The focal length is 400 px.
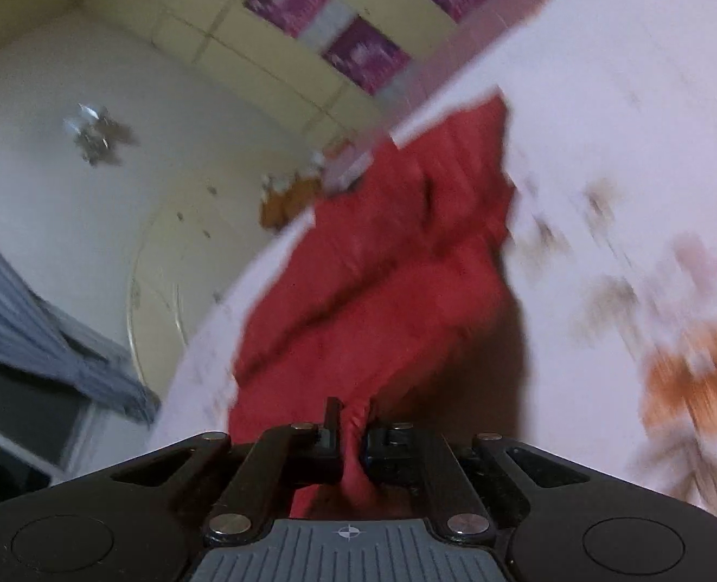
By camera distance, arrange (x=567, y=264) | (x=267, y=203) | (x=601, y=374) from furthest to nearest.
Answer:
(x=267, y=203), (x=567, y=264), (x=601, y=374)

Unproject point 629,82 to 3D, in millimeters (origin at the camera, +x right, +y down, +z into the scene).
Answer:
(219, -173, 244)

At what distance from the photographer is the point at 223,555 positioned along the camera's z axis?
0.165ft

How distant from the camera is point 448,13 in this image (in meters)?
1.949

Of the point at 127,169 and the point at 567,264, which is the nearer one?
the point at 567,264

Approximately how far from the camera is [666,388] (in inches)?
5.82

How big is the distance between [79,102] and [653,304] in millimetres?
2501

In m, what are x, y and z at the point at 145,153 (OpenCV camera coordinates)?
(-1.123, -0.742, 1.864)

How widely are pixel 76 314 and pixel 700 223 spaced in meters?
1.783

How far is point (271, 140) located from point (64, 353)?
186.9 cm

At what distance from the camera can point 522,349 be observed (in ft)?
0.769

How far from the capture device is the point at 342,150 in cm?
234.9

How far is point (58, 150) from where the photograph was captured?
1.519 metres

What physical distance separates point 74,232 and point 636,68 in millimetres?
1914

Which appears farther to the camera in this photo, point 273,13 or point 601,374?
point 273,13

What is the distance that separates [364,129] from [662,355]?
2.771 meters

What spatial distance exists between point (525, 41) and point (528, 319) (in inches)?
16.06

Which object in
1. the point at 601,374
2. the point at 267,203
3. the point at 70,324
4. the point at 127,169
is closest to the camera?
the point at 601,374

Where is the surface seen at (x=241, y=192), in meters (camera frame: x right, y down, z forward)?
(-0.652, -0.560, 2.181)

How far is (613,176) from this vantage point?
0.757 feet

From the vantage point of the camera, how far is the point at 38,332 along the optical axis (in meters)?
1.212

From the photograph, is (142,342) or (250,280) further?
(142,342)

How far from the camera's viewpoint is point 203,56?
231.6 cm
